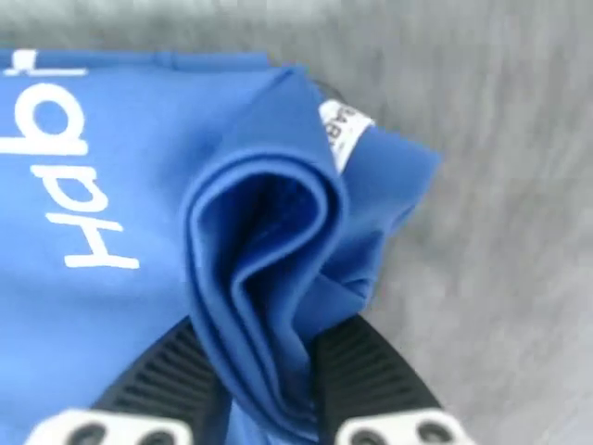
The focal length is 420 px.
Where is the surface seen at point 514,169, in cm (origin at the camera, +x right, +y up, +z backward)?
(6.0, 1.4, -11.4)

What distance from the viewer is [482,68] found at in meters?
0.104

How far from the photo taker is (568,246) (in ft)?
0.404

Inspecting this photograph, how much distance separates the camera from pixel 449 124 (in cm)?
11.0

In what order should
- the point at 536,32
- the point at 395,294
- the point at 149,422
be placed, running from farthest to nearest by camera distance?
the point at 395,294, the point at 536,32, the point at 149,422

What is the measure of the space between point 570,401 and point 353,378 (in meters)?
0.107

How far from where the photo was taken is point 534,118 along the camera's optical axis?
109 mm

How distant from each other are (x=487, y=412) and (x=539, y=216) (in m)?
0.075

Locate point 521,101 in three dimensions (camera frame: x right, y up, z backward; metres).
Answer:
(0.058, 0.030, -0.107)

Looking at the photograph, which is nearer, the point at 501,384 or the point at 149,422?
the point at 149,422

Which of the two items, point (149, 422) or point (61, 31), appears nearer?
point (149, 422)

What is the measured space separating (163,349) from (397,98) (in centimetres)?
8.3

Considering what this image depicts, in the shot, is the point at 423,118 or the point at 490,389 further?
the point at 490,389

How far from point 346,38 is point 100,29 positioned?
0.199ft

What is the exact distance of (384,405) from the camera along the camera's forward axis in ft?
0.267

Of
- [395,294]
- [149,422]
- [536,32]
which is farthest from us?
[395,294]

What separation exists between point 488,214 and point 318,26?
6.9cm

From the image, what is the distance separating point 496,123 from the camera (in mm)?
110

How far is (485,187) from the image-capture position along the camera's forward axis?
117 millimetres

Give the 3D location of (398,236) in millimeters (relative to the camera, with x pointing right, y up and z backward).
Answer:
(31, -5, -124)

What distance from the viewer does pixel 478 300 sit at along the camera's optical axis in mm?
131

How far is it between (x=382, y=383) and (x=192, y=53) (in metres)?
0.089

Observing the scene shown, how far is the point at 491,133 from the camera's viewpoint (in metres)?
0.111
